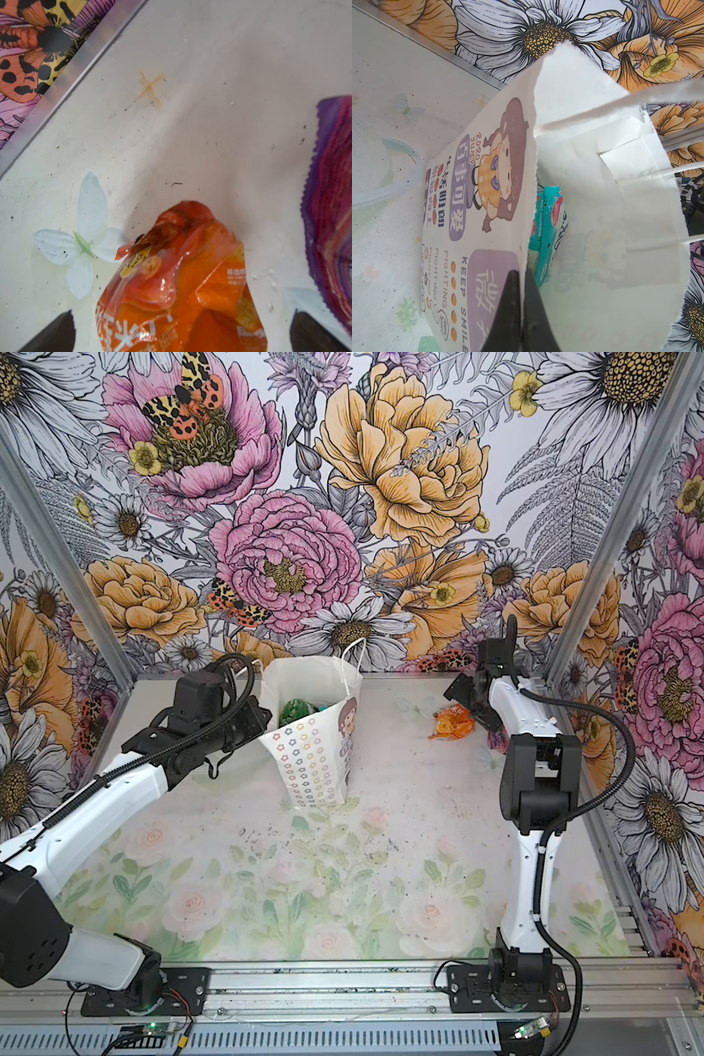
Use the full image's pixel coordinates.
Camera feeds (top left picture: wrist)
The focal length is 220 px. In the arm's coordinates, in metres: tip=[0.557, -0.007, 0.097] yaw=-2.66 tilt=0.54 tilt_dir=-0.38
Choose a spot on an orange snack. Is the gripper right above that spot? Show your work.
Orange snack: pixel (181, 297)
Where the gripper would land: (191, 307)
Gap right in the image ≈ -0.003 m
Gap up in the image ≈ 0.006 m
Image right, in the arm's axes = (cos(yaw), sin(yaw)) = (cos(-2.66), sin(-2.66)) = (-0.886, -0.463)
Image up, in the arm's axes = (-sin(yaw), cos(yaw)) = (0.463, -0.886)
Move = gap right × image right + gap up × image up = -0.003 × (-0.886, -0.463) + 0.006 × (0.463, -0.886) = (0.005, -0.004) m
Target = tip + move = (0.557, -0.007) + (0.005, -0.004) = (0.562, -0.011) m
Length of the move = √(0.005² + (-0.004)²) = 0.006 m
Lined up (within 0.02 m)? 0.006 < 0.02, so yes
